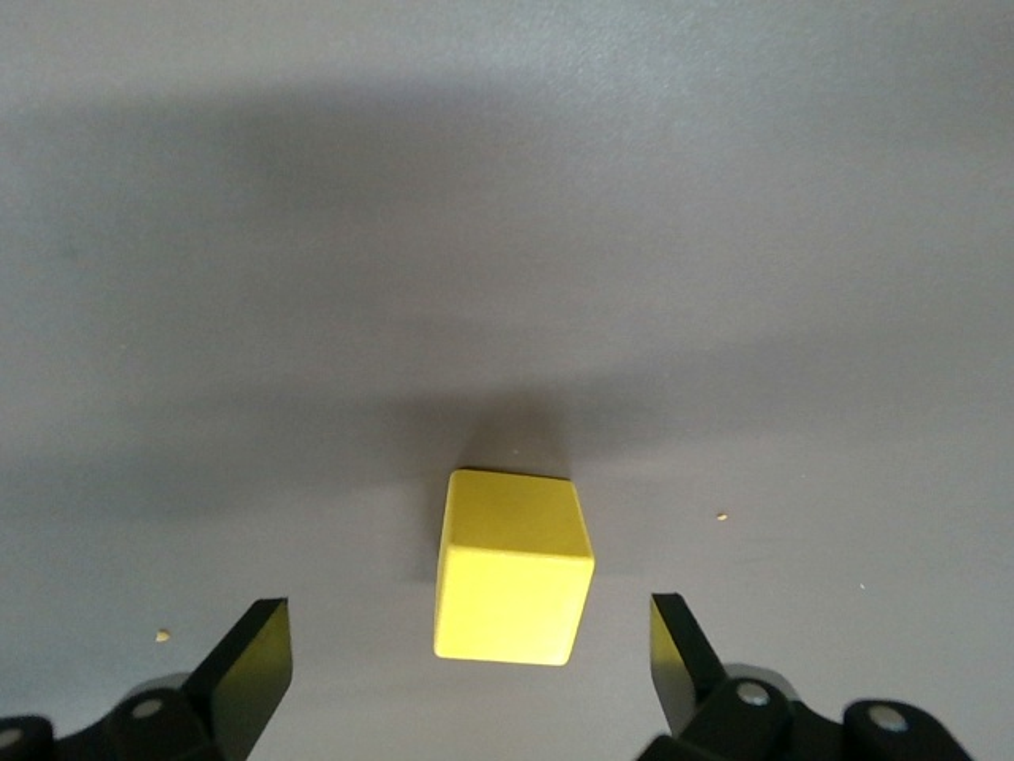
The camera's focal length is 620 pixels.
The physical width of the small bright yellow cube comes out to 0.051 m.
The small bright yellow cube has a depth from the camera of 0.204 m.
